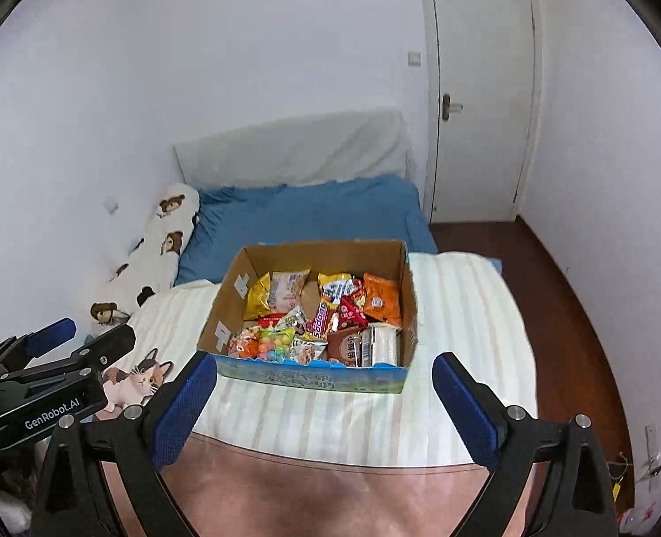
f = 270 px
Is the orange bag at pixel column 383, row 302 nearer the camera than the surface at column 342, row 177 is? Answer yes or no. Yes
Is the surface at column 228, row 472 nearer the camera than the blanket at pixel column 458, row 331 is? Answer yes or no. Yes
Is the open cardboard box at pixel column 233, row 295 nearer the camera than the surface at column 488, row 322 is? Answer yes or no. No
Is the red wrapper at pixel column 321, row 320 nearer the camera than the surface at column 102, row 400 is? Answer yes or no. No
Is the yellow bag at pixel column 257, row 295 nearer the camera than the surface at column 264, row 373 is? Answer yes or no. No
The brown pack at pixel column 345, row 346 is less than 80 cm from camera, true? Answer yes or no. Yes
